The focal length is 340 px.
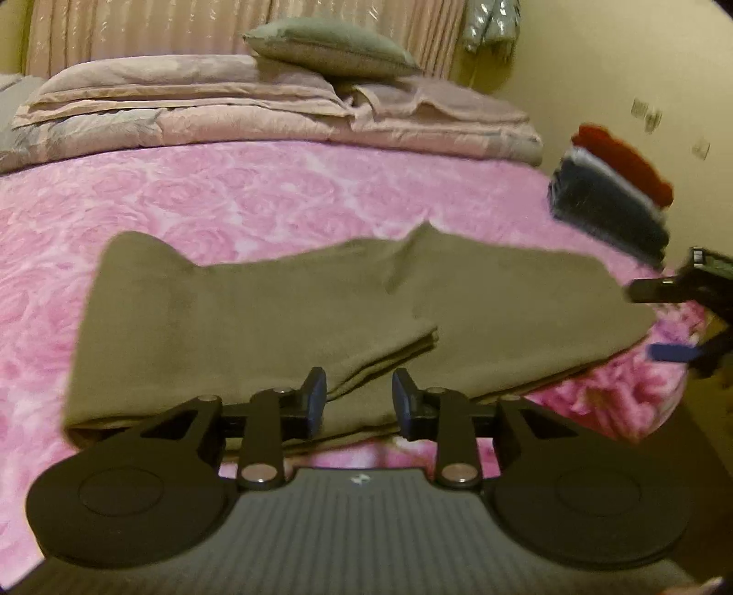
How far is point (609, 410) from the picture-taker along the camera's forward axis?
0.735 ft

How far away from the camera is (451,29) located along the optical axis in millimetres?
1629

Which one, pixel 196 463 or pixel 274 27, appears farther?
pixel 274 27

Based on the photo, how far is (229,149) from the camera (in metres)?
0.568

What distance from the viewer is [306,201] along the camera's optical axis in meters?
0.442

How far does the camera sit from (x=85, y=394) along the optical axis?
0.430 feet

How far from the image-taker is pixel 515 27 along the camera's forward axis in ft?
4.826

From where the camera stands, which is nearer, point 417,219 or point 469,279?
point 469,279

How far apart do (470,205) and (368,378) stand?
0.449m

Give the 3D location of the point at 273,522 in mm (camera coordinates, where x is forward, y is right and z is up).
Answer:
(46, -14, -38)

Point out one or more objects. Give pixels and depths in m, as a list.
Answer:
- green pillow [330,46]: 0.609 m
- pink flowered blanket [275,192]: 0.449 m

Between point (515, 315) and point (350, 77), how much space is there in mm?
718

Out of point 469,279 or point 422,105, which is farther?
point 422,105

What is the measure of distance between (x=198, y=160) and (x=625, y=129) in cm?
186.0

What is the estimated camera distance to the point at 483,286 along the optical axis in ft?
1.018

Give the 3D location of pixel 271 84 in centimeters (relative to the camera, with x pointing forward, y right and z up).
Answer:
(59.9, -18.3, 42.9)

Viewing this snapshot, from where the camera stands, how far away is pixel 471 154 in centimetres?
89.1

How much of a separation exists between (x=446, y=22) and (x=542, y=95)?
2.467 ft
